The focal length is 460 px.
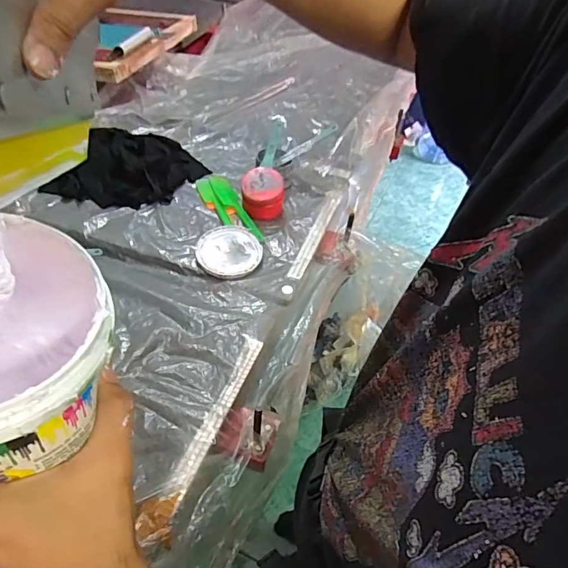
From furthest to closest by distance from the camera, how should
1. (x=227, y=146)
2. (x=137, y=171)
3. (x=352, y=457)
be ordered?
(x=227, y=146) > (x=137, y=171) > (x=352, y=457)

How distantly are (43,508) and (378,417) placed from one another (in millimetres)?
234

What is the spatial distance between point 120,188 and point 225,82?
67.2cm

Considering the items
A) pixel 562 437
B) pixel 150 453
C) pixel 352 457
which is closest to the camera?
pixel 562 437

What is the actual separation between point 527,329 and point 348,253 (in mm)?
812

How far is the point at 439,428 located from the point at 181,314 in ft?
2.04

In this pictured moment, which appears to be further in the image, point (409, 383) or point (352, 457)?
point (352, 457)

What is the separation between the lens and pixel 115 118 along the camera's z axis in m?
1.24

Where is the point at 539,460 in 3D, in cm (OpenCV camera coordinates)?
(10.2, 7.2, 17.8)

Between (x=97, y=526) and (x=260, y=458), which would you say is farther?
(x=260, y=458)

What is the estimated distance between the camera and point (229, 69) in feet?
5.23

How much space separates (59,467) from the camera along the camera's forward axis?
0.22 meters

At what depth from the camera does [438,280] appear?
321 millimetres

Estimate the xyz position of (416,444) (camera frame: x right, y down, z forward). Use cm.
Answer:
(7.9, 9.6, 26.4)

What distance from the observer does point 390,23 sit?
43.0 centimetres

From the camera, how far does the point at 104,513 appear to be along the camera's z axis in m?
0.22

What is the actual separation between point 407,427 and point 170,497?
40.9 centimetres

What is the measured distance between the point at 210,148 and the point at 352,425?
1.01 m

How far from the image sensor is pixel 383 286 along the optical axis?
3.541ft

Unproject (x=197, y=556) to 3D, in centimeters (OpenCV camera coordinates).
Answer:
(-11.6, 36.3, 55.4)

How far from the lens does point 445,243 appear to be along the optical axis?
0.31 meters

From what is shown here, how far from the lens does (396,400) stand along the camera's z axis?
32.0cm
